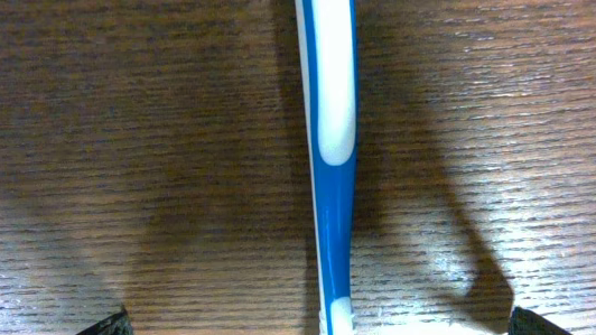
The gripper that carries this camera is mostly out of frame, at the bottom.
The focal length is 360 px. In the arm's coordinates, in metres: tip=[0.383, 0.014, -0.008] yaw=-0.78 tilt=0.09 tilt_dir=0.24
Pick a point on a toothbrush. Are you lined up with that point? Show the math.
Toothbrush: pixel (325, 16)
Spot straight below the gripper: (306, 325)
Offset right in the image ≈ 0.003 m
Offset up in the image ≈ 0.074 m
Image right, in the arm's axes = (cos(yaw), sin(yaw)) = (cos(-0.78), sin(-0.78)) = (0.711, -0.703)
Image up, in the arm's axes = (-sin(yaw), cos(yaw)) = (0.703, 0.711)
Move = offset right * image right + offset up * image up = 0.003 * (0.711, -0.703) + 0.074 * (0.703, 0.711) = (0.054, 0.051) m
Target = tip + move = (0.383, 0.014) + (0.054, 0.051) = (0.437, 0.065) m
Length of the move = sqrt(0.054^2 + 0.051^2) = 0.074 m
Lined up (within 0.02 m)? 0.074 >= 0.02, so no
